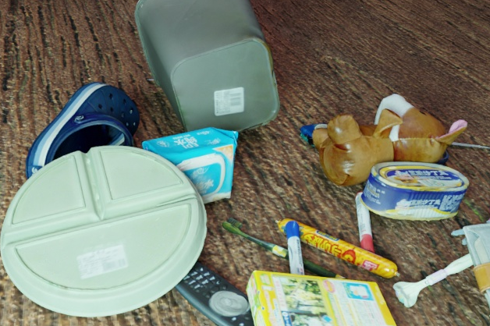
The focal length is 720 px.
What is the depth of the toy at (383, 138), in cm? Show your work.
Opposite edges: (319, 161), (466, 121)
Physical size ≈ 21.5 cm
Apparent size = √((466 − 319)² + (161 − 121)²) = 152 px
Depth = focal length × physical size / apparent size = 720 × 21.5 / 152 = 101.8 cm
